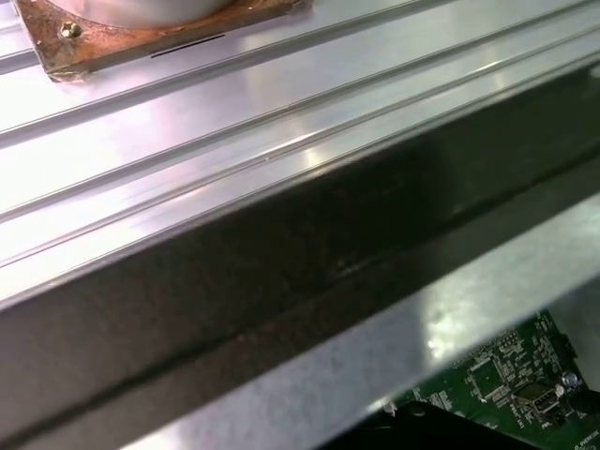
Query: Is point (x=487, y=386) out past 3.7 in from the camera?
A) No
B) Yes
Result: B
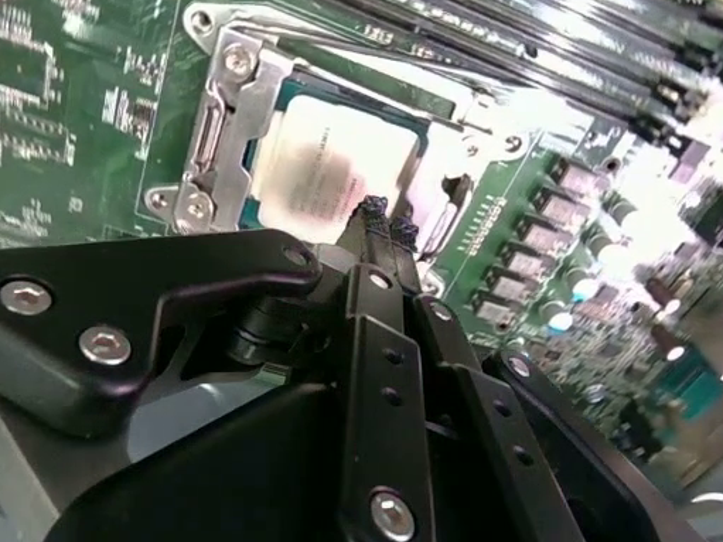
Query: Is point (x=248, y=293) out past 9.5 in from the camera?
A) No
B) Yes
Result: A
